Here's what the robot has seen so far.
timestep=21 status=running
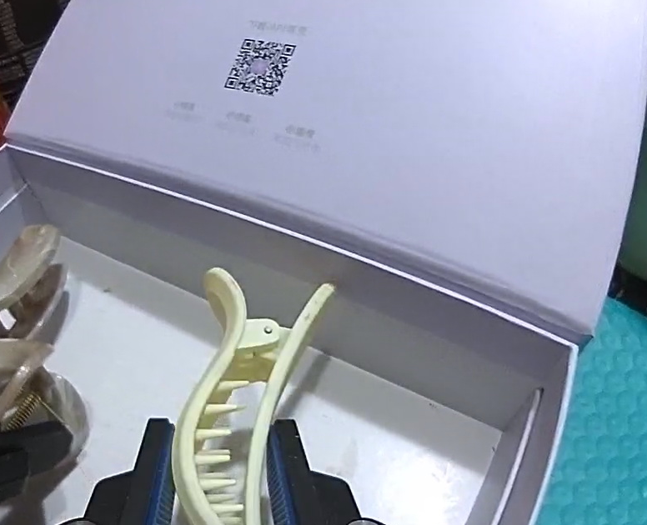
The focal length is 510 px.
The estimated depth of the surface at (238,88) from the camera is 14.9 centimeters.
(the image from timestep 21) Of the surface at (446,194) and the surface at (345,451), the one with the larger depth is the surface at (345,451).
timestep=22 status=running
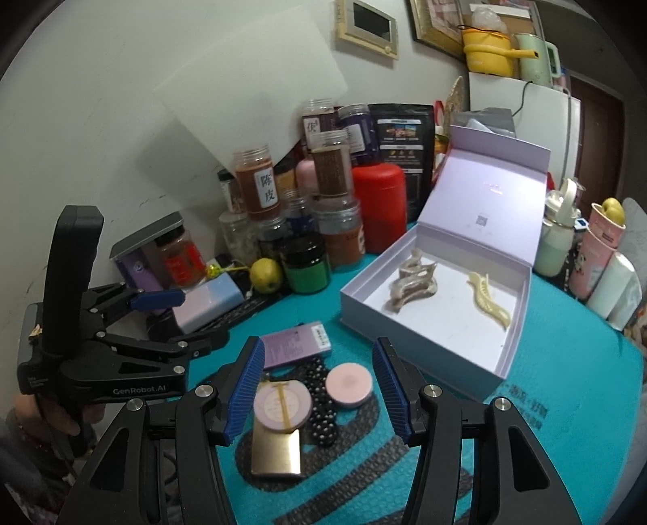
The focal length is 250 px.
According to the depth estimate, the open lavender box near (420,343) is 24.5 centimeters from the camera.
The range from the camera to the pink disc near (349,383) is 24.6 centimeters.
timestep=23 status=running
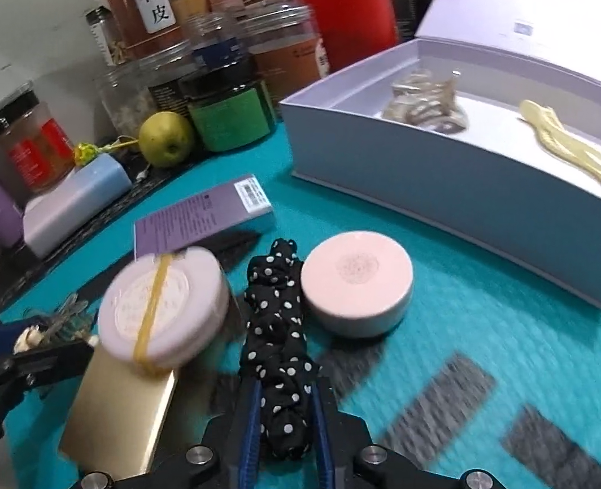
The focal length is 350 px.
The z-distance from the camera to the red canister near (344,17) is 29.9 centimeters.
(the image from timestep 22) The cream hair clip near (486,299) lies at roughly 30.3 centimeters from the camera.
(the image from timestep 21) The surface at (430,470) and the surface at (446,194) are 8.3 centimeters apart.
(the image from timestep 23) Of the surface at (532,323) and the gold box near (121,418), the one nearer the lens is the gold box near (121,418).
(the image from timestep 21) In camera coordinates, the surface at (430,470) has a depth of 14.8 centimeters.
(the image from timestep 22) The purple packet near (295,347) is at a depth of 29.9 centimeters.
